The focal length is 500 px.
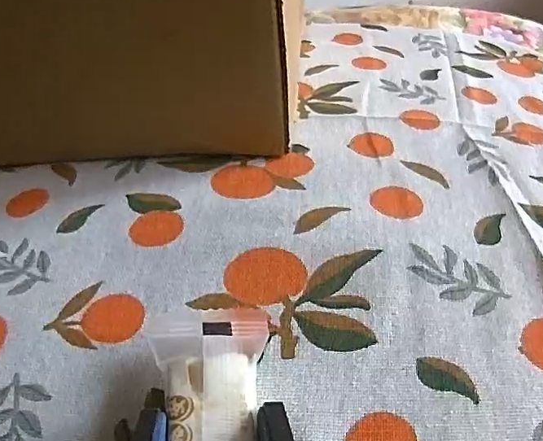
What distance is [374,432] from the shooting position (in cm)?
12.0

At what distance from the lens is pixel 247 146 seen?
0.211 m

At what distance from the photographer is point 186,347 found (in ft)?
0.413

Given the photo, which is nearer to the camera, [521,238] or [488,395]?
[488,395]

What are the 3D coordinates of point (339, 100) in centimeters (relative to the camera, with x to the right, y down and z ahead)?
(3.6, -6.3, 25.4)

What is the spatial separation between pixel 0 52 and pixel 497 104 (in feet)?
0.806

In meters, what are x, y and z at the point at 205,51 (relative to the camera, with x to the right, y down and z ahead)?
(-0.023, -0.065, 0.183)

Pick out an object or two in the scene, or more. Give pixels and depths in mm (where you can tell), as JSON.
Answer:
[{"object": "clear-wrapped white snack bar packet", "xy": [211, 408]}, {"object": "orange-print tablecloth", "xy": [426, 326], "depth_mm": 145}]

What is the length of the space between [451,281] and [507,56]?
0.744 ft

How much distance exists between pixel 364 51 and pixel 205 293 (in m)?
0.214

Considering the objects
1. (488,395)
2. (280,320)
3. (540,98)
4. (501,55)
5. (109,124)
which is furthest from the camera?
(501,55)

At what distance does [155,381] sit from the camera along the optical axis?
0.134 metres

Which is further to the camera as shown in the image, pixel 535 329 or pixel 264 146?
pixel 264 146

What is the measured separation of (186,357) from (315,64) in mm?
217

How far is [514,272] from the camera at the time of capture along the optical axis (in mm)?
160

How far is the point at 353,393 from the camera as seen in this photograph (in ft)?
0.423

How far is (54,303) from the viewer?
0.158 m

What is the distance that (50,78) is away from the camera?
193 mm
